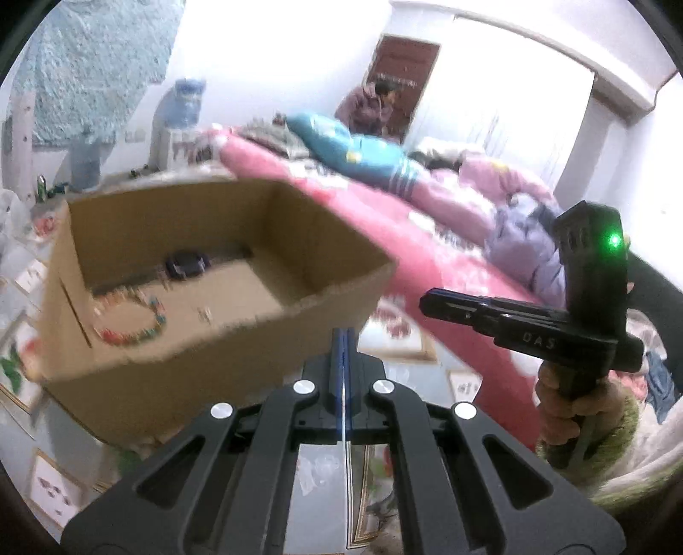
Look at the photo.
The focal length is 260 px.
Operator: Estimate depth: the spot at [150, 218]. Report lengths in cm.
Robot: about 24.6 cm
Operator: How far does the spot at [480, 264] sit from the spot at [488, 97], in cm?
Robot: about 252.4 cm
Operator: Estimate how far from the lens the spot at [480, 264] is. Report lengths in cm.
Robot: about 57.0 cm
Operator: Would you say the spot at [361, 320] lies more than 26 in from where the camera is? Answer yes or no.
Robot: no
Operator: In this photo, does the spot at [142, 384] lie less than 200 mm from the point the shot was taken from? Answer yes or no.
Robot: yes
